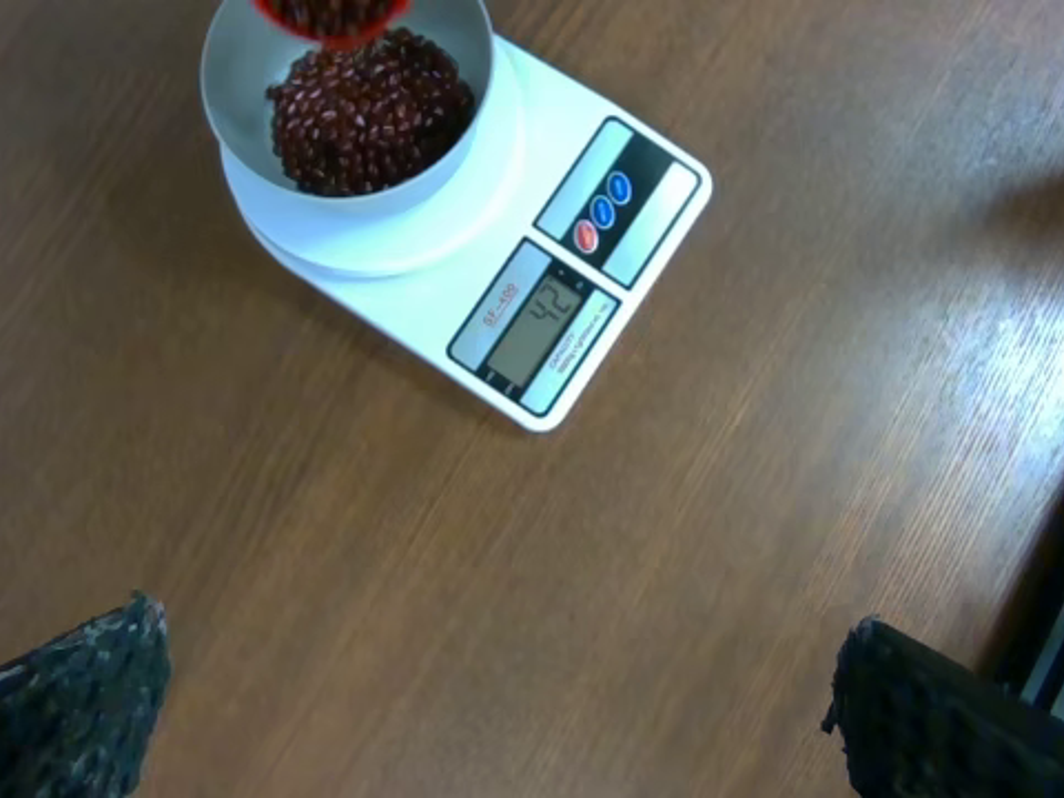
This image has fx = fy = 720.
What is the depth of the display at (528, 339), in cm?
34.0
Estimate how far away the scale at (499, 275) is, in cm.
35.2
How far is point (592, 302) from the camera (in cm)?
33.9
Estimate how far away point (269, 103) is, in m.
0.329
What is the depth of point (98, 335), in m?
0.367
